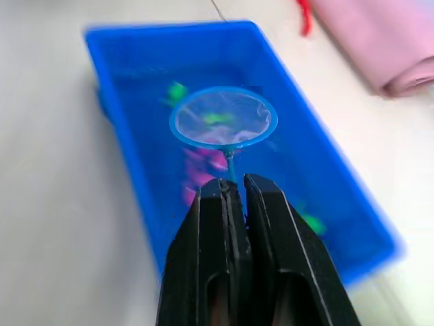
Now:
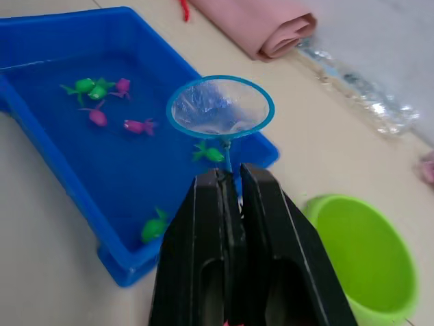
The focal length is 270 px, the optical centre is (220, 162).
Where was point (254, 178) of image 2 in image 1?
on the gripper
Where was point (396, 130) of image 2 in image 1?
out of view
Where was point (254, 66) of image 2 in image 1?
[372, 101]
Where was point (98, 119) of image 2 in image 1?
hidden
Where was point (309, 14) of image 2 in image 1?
out of view
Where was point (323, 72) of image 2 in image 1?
out of view
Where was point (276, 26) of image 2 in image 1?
[417, 59]
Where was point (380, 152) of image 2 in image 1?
out of view
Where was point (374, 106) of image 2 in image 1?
out of view
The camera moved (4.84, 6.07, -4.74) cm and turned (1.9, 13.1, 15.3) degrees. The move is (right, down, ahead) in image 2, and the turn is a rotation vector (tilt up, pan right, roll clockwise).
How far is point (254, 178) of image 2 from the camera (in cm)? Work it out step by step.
In image 1: it moves with the camera, so can't triangulate
Depth by eye ≈ 7.6 cm
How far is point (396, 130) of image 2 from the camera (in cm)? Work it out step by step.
In image 1: out of view, so can't triangulate
Depth by eye ≈ 54.4 cm
